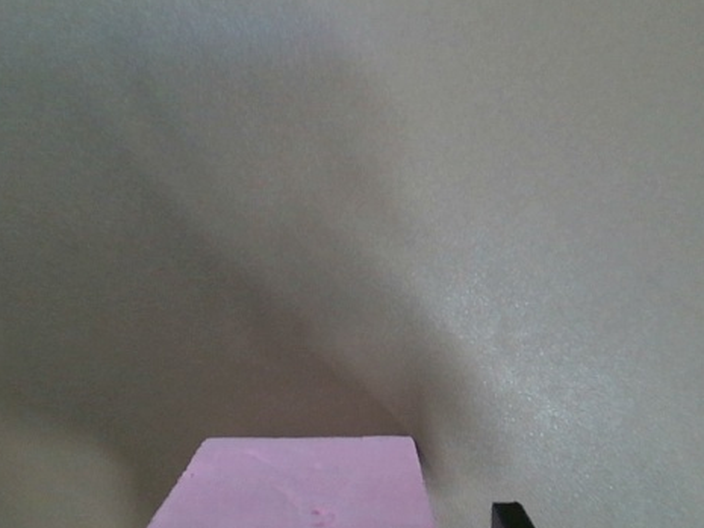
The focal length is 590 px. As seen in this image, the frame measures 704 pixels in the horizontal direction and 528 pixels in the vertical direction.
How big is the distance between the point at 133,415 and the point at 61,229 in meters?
0.058

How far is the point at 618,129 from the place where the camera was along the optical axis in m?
0.168

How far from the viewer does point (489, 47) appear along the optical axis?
0.542ft

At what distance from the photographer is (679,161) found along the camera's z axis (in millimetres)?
169

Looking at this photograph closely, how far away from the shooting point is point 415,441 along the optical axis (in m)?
0.175

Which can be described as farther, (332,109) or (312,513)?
(332,109)

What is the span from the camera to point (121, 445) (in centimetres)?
17.4

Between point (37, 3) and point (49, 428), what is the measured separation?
0.120m

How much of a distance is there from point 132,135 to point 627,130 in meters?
0.140

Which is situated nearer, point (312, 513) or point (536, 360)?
point (312, 513)

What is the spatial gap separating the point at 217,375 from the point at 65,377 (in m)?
0.045

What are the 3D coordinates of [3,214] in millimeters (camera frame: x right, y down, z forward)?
(-98, -14, 167)

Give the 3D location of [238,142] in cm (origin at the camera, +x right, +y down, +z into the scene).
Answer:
(-3.2, -3.4, 16.6)

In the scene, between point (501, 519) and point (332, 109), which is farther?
point (332, 109)

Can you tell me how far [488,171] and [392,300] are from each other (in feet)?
0.150

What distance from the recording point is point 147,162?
16.6 centimetres

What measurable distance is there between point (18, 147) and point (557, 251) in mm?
156

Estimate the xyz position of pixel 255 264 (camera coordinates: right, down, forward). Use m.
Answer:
(-0.028, 0.000, 0.169)

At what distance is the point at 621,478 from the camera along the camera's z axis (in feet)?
0.582

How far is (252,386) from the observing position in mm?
173

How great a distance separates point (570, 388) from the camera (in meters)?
0.174
